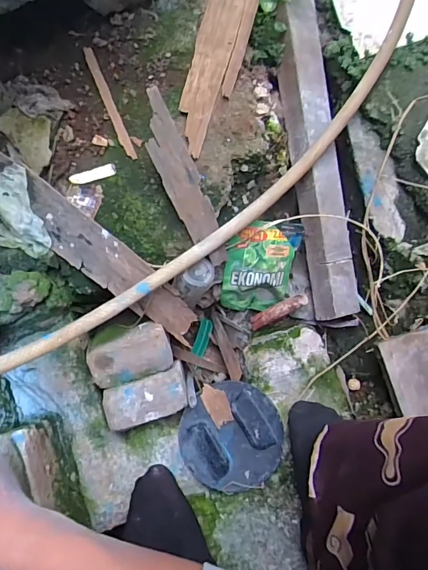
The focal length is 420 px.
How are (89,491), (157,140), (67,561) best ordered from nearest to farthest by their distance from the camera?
(67,561) < (157,140) < (89,491)

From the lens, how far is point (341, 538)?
40.2cm

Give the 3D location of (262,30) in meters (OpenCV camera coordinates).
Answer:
(0.066, -0.346, 0.574)

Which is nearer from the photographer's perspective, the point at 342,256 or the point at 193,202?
the point at 193,202

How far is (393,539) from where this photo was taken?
0.311 meters

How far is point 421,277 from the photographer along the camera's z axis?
1.789 ft

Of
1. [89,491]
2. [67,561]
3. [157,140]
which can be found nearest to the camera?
[67,561]

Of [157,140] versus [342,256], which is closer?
[157,140]

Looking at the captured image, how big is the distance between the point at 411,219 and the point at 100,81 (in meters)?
0.462

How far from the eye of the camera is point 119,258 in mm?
552

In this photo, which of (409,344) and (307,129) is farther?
(307,129)

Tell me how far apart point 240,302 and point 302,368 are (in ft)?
0.449

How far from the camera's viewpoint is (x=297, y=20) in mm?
574

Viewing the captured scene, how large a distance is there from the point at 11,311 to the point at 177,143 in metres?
0.290

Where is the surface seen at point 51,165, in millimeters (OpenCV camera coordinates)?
(-206, -152, 538)

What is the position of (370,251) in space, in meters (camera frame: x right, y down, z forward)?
(0.195, -0.042, 0.525)

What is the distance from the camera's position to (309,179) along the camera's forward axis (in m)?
0.586

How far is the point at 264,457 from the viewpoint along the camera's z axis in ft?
1.848

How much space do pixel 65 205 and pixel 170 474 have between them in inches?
14.89

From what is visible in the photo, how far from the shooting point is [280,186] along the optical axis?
1.821 ft

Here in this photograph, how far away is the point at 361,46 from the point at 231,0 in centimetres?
18.9

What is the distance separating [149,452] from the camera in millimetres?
574

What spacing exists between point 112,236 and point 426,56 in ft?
1.621
